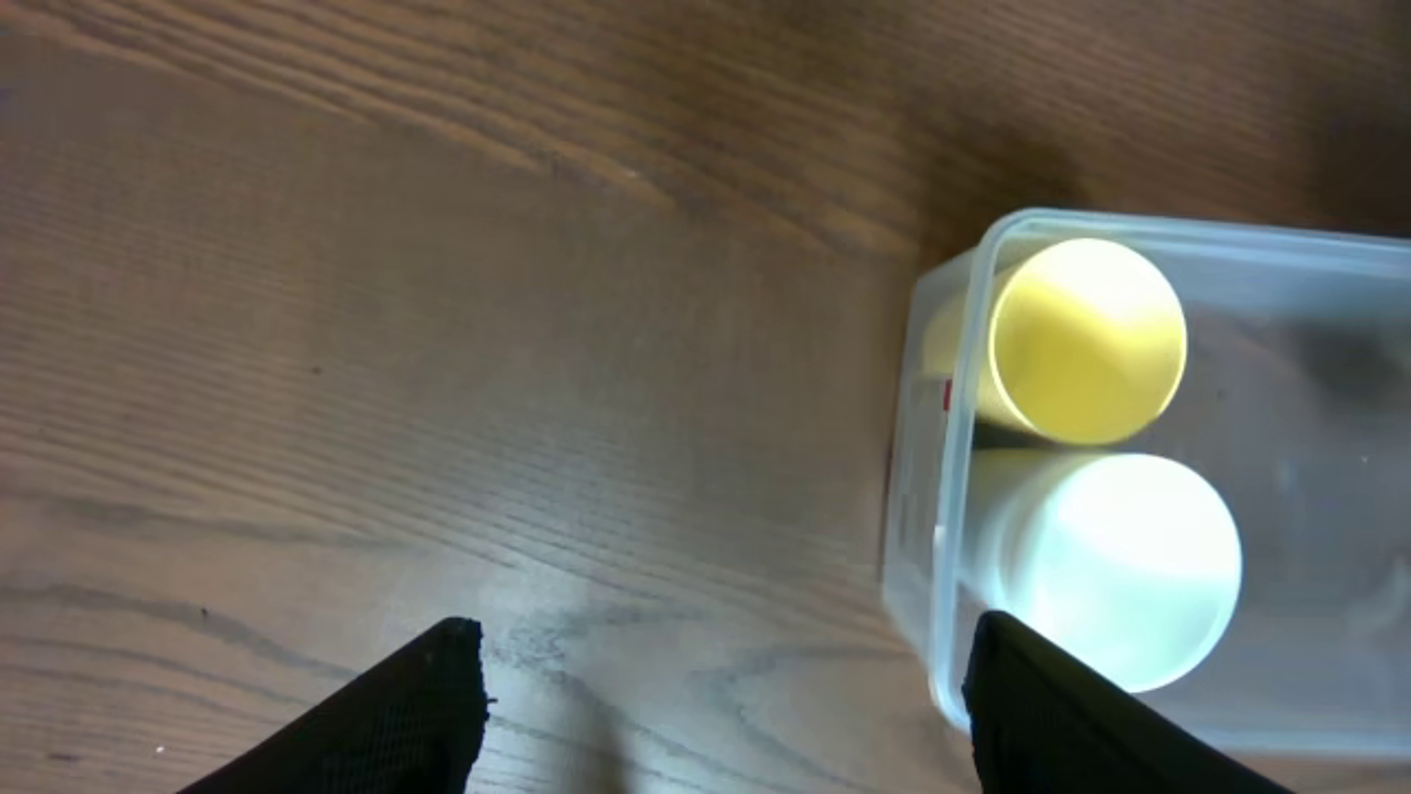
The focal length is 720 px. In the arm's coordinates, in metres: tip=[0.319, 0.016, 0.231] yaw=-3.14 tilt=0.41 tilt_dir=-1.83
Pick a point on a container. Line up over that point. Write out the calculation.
Container: pixel (1286, 420)
Where the gripper would land: (650, 440)
Offset right in the image ≈ 0.325 m
Offset up in the image ≈ 0.009 m
Image right, in the arm's axes = (cos(yaw), sin(yaw)) = (cos(-3.14), sin(-3.14)) = (-1.000, -0.002)
Image up, in the arm's axes = (-sin(yaw), cos(yaw)) = (0.002, -1.000)
Move = offset right × image right + offset up × image up = 0.325 × (-1.000, -0.002) + 0.009 × (0.002, -1.000) = (-0.325, -0.010) m
Target = tip + move = (0.319, 0.016) + (-0.325, -0.010) = (-0.006, 0.006) m
Length of the move = √((-0.325)² + (-0.010)²) = 0.325 m
Lined up before the move (within 0.02 m)? 0.325 ≥ 0.02, so no
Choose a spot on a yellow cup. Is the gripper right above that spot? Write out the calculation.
Yellow cup: pixel (1085, 329)
Where the gripper would land: (650, 440)
Offset right in the image ≈ 0.177 m
Offset up in the image ≈ 0.053 m
Image right, in the arm's axes = (cos(yaw), sin(yaw)) = (cos(-3.14), sin(-3.14)) = (-1.000, -0.002)
Image up, in the arm's axes = (-sin(yaw), cos(yaw)) = (0.002, -1.000)
Move = offset right × image right + offset up × image up = 0.177 × (-1.000, -0.002) + 0.053 × (0.002, -1.000) = (-0.177, -0.053) m
Target = tip + move = (0.319, 0.016) + (-0.177, -0.053) = (0.142, -0.037) m
Length of the move = √((-0.177)² + (-0.053)²) = 0.185 m
Lined up (within 0.02 m)? 0.185 ≥ 0.02, so no
